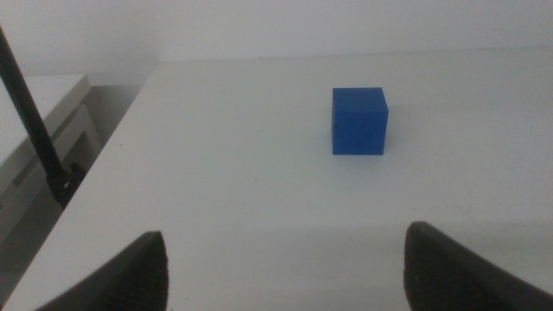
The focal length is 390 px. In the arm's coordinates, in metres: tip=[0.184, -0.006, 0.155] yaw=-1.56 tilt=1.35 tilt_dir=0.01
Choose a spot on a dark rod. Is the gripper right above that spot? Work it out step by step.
Dark rod: pixel (12, 77)
Spot straight below the gripper: below the picture
Gap right in the picture ≈ -0.256 m
Gap up in the picture ≈ 0.279 m
Picture right, in the arm's axes = (cos(yaw), sin(yaw)) = (cos(-1.56), sin(-1.56)) = (0.011, -1.000)
Picture up, in the arm's axes = (-sin(yaw), cos(yaw)) = (1.000, 0.011)
Move = gap right · picture right + gap up · picture up = -0.256 · (0.011, -1.000) + 0.279 · (1.000, 0.011) = (0.276, 0.259) m
New position = tip + move = (0.184, -0.006) + (0.276, 0.259) = (0.460, 0.253) m
Length of the move = √(0.276² + 0.259²) = 0.378 m
Lined up (within 0.02 m)? 0.378 ≥ 0.02, so no
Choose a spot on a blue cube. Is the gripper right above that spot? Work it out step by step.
Blue cube: pixel (359, 107)
Spot straight below the gripper: below the picture
Gap right in the picture ≈ 0.073 m
Gap up in the picture ≈ 0.236 m
Picture right, in the arm's axes = (cos(yaw), sin(yaw)) = (cos(-1.56), sin(-1.56)) = (0.011, -1.000)
Picture up, in the arm's axes = (-sin(yaw), cos(yaw)) = (1.000, 0.011)
Move = gap right · picture right + gap up · picture up = 0.073 · (0.011, -1.000) + 0.236 · (1.000, 0.011) = (0.237, -0.070) m
New position = tip + move = (0.184, -0.006) + (0.237, -0.070) = (0.421, -0.076) m
Length of the move = √(0.237² + (-0.070)²) = 0.247 m
Lined up (within 0.02 m)? 0.247 ≥ 0.02, so no
